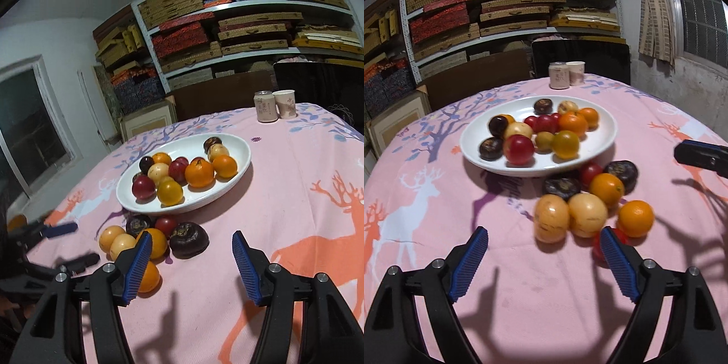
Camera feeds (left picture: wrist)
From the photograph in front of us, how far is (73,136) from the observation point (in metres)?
1.28

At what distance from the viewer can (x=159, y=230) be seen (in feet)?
0.65

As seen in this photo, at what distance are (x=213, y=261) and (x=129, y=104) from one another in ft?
6.05

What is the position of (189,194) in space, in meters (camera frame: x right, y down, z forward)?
(0.012, 0.020, 0.267)

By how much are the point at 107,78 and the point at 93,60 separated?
0.970 ft

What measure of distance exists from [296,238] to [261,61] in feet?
4.76

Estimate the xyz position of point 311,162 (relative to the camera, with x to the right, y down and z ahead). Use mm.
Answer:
(216, -37, 229)

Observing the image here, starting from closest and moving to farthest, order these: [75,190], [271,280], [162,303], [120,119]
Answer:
[271,280]
[162,303]
[75,190]
[120,119]

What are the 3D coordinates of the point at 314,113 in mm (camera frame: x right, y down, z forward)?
(406, -222, 388)

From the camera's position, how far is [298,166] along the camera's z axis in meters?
0.24

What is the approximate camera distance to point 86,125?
1.38m

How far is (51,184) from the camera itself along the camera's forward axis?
1097 mm

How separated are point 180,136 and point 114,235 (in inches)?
17.31

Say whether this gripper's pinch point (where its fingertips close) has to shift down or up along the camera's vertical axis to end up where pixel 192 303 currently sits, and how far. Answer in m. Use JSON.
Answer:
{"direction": "down", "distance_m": 0.071}

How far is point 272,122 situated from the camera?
0.44 metres

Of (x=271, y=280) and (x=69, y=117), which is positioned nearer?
(x=271, y=280)

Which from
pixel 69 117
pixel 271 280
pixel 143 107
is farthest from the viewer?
pixel 143 107

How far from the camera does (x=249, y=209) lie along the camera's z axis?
20.9cm

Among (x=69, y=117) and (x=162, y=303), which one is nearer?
(x=162, y=303)

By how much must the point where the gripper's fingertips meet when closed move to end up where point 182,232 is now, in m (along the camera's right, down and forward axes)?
(-0.009, 0.015, 0.067)

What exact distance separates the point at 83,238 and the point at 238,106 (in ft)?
4.39

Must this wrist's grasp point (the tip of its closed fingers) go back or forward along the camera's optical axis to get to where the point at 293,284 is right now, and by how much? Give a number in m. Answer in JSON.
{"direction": "back", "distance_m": 0.071}

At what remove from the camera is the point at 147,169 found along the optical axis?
0.32 metres

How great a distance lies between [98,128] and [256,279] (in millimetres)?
1774

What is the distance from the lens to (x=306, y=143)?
0.915 feet

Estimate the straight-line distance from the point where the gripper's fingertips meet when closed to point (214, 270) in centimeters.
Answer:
6.0
